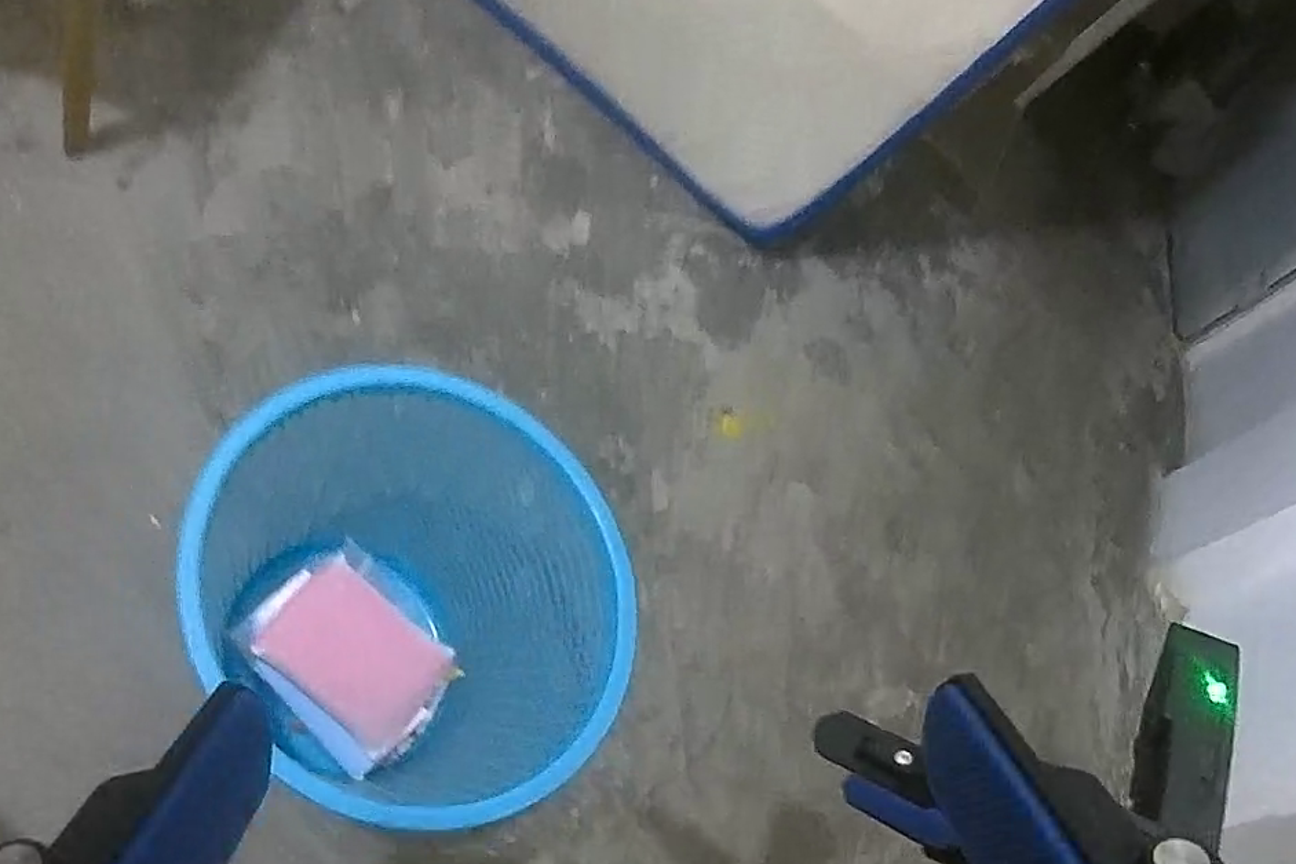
Question: If you cut the photo in half but wanted to keep the pink sponge, which half would you throw away, left or right?
A) left
B) right
Answer: B

Question: Suppose a robot must pull the pink sponge, not push it, so it ends up further off-centre in the image. Which side of the pink sponge should the gripper hold, left or right?
A) right
B) left
Answer: B

